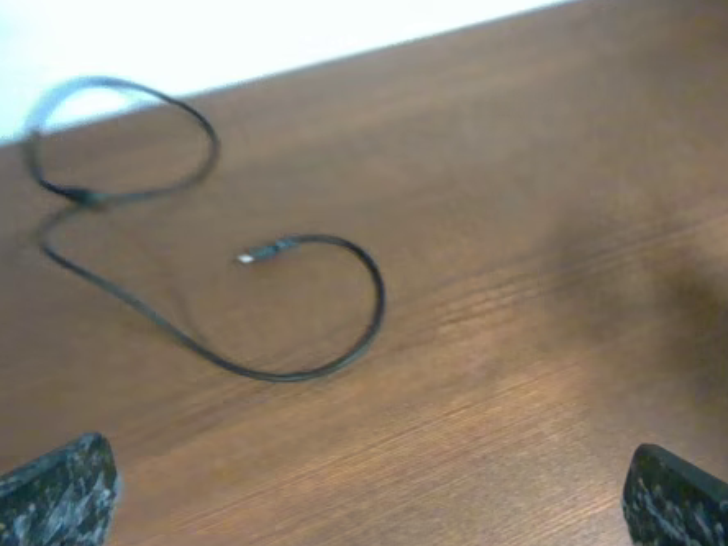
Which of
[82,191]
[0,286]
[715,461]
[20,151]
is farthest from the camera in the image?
[20,151]

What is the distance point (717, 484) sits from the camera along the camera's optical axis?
7.5 centimetres

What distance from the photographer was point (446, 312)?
1.532 feet

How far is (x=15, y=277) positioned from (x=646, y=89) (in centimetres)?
72.4

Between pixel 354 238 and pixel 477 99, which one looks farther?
pixel 477 99

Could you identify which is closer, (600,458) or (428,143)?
(600,458)

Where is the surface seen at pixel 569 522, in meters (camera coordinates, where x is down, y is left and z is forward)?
(0.176, -0.145, 0.366)

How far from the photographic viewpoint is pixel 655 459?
0.087 meters

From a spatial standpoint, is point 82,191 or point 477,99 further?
point 477,99

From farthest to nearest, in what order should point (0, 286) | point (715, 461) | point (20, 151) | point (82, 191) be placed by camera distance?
point (20, 151) > point (82, 191) > point (0, 286) > point (715, 461)

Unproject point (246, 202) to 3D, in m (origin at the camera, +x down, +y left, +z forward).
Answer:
(-0.072, 0.119, 0.549)

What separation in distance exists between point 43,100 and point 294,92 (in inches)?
10.96

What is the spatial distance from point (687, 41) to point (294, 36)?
1.709 feet

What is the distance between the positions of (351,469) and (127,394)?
19.2 cm

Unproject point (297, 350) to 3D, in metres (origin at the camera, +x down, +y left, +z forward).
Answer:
(0.065, 0.056, 0.451)

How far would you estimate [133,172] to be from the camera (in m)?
0.579

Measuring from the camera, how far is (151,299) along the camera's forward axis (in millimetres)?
485

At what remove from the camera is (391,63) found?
0.682 meters

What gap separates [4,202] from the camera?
1.842 feet

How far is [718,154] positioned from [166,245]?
594 mm

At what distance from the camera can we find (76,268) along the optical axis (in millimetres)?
506

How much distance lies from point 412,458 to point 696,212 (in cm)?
38.3

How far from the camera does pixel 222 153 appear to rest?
0.593m
